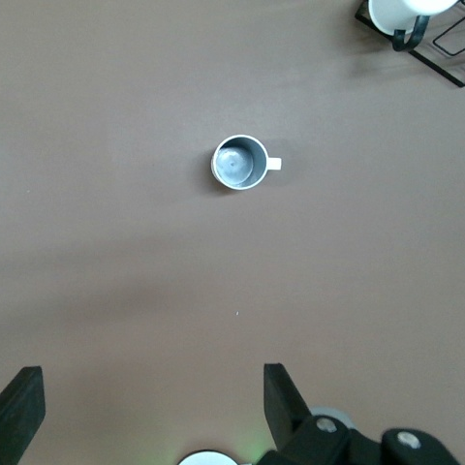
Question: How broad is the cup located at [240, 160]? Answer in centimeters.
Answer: ~9.7 centimeters

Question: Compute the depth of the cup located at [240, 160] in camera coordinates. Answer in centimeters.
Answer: ~65.4 centimeters

